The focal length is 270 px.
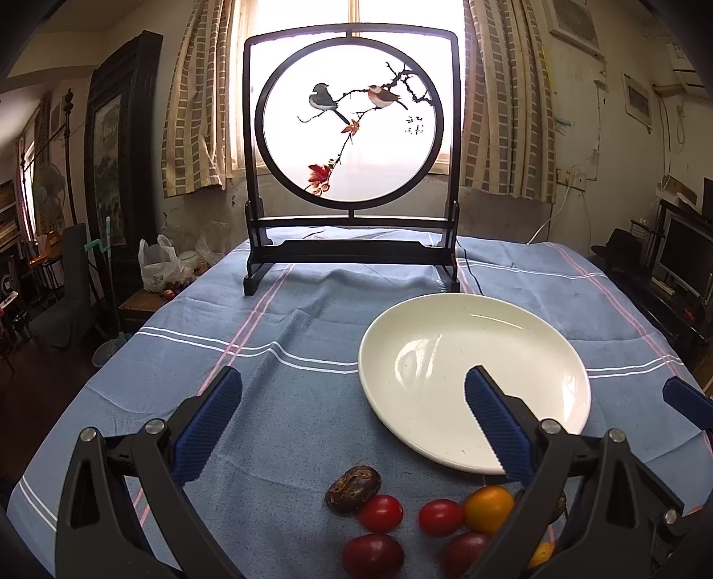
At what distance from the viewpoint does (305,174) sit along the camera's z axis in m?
0.403

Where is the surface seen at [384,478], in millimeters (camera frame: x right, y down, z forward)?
(25, 143, 176)

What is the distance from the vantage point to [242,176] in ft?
3.640

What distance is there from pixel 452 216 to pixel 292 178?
0.268 m

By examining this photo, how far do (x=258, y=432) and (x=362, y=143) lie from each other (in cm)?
40.8

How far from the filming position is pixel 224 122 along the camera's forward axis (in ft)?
3.028

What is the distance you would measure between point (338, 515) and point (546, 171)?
44.63 inches

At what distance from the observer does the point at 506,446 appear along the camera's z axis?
6.9 centimetres

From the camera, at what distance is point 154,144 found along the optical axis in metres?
1.015

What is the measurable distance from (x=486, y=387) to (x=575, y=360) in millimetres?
247

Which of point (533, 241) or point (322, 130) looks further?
point (533, 241)

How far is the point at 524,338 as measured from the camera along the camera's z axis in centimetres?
29.8

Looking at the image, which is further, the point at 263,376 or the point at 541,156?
the point at 541,156

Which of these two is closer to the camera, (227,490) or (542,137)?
(227,490)

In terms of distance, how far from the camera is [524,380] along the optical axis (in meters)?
0.246

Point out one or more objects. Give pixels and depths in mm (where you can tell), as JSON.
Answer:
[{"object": "brown fruit", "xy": [353, 489], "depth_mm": 143}, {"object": "dark-framed round bird screen", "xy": [351, 178], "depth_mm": 410}, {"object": "cable", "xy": [477, 283]}]

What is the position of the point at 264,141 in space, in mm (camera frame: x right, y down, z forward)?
(-139, -238, 369)

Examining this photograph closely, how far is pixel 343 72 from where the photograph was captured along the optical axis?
322 mm
